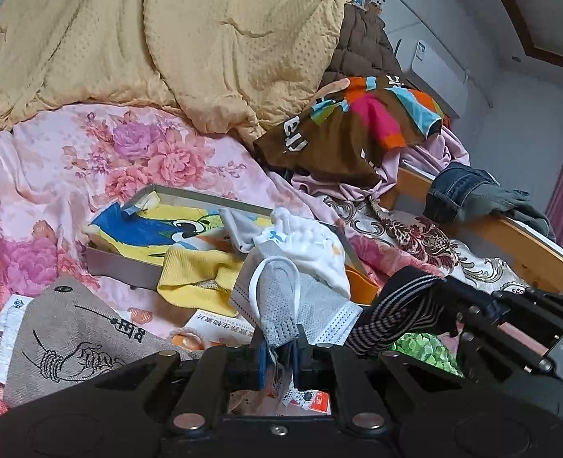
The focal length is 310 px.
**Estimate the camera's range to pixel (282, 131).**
About 77.7 cm

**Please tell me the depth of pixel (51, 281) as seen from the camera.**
About 24.2 cm

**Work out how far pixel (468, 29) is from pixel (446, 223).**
About 243.9 cm

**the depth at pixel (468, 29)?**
About 180.0 cm

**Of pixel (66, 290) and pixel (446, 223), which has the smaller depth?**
Pixel (66, 290)

